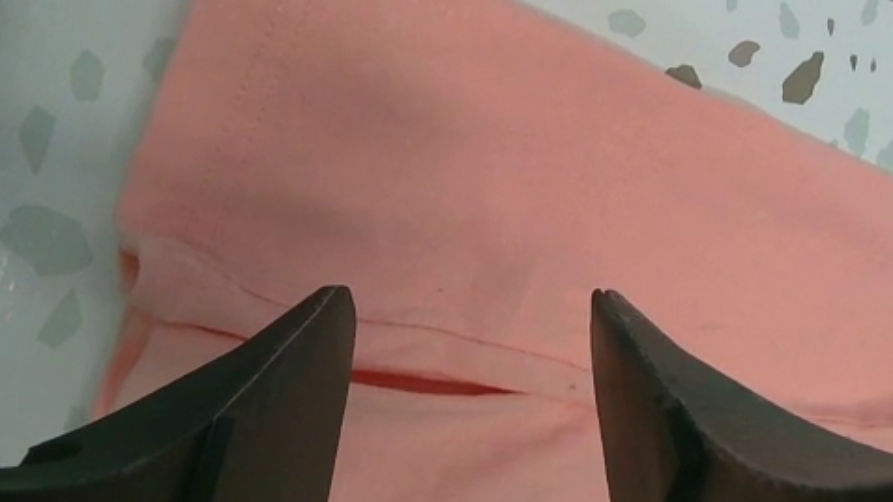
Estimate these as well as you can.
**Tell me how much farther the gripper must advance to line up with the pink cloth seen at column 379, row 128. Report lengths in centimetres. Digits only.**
6.7

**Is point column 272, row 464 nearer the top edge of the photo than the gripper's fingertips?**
no

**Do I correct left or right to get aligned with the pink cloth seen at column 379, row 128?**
left

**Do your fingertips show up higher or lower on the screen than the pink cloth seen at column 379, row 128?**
lower

